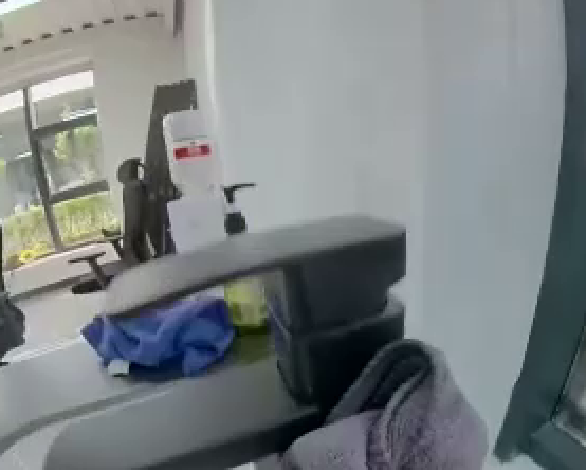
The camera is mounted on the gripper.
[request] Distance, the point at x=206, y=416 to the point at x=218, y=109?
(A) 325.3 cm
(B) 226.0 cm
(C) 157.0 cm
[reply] C
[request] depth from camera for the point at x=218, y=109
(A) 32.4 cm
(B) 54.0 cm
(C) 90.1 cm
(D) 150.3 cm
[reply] D
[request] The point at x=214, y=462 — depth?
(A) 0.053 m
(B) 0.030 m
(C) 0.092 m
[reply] C
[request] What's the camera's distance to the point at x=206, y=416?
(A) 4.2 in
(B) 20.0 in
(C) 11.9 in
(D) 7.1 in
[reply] A
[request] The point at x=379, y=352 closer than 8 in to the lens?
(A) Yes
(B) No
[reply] A
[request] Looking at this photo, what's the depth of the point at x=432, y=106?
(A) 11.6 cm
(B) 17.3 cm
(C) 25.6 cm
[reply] C
